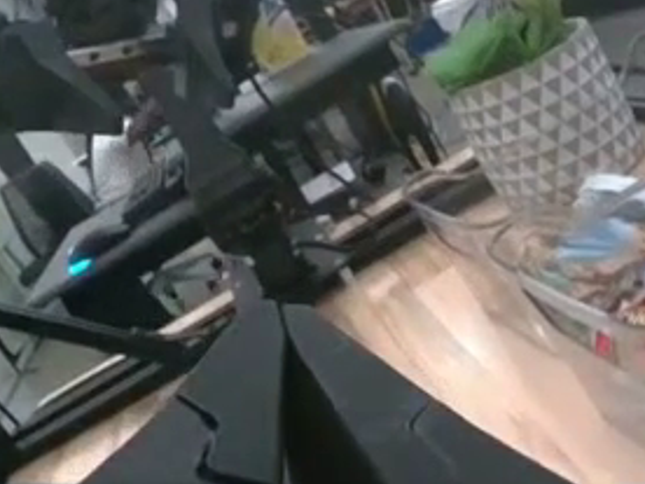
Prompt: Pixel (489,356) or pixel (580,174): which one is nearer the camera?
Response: pixel (489,356)

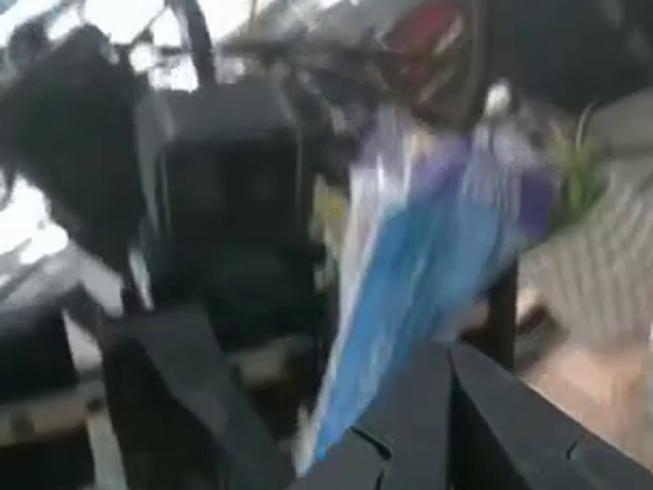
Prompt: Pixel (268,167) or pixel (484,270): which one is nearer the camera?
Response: pixel (484,270)

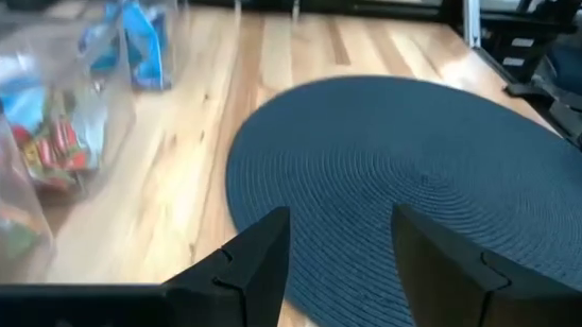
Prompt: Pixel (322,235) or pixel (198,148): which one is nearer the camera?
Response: pixel (322,235)

